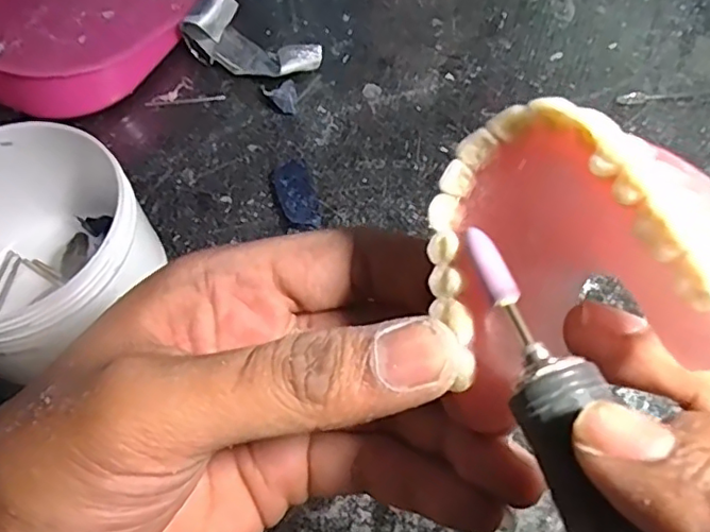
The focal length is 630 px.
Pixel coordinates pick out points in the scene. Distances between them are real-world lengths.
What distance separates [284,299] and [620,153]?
91 mm

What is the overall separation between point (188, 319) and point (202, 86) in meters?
0.231

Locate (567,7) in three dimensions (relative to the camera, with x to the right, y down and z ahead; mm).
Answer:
(122, -149, 368)

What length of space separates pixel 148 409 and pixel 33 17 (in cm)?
35.0

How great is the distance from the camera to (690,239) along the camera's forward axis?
94 mm

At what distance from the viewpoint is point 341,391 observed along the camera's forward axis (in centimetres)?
12.4

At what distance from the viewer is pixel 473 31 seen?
36.2 centimetres

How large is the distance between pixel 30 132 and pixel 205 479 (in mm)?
172

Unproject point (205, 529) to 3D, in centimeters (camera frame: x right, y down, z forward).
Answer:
(-3.9, 6.8, 16.0)

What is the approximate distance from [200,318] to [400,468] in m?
0.062

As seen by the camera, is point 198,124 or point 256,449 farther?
point 198,124

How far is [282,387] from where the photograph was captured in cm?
12.3

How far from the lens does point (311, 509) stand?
0.747 ft

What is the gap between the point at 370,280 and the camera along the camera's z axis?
162mm

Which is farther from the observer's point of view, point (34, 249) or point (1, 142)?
point (34, 249)

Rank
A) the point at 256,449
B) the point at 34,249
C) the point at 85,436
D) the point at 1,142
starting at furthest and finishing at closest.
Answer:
the point at 34,249 → the point at 1,142 → the point at 256,449 → the point at 85,436

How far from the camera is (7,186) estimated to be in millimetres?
273

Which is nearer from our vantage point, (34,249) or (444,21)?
(34,249)

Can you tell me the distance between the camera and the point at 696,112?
0.322 metres

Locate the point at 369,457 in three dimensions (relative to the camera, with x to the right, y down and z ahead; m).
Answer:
(0.004, 0.049, 0.159)

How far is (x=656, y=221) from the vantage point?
0.096 metres

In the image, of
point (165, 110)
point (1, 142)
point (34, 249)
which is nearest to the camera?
point (1, 142)

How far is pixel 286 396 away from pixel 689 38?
33.7 cm
